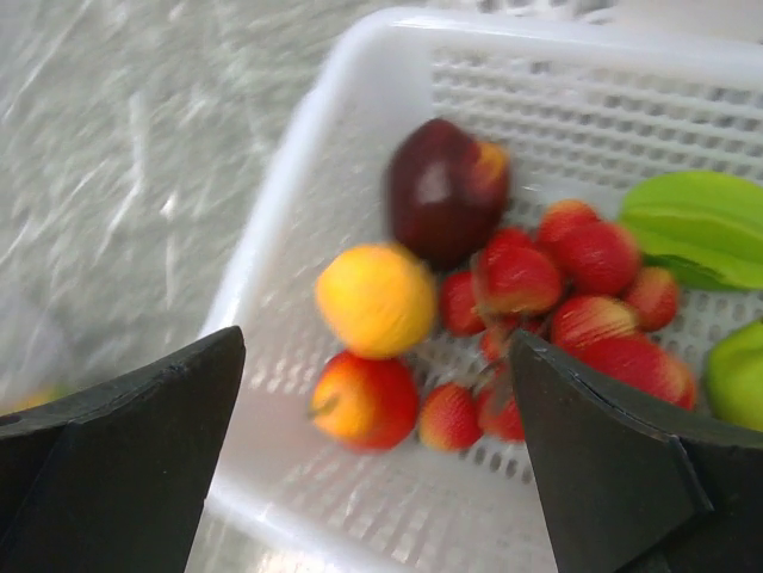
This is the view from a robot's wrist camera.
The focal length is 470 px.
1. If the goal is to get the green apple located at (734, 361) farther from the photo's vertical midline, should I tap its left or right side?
Left
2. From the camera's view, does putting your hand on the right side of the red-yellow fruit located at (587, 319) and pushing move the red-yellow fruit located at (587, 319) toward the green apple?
No
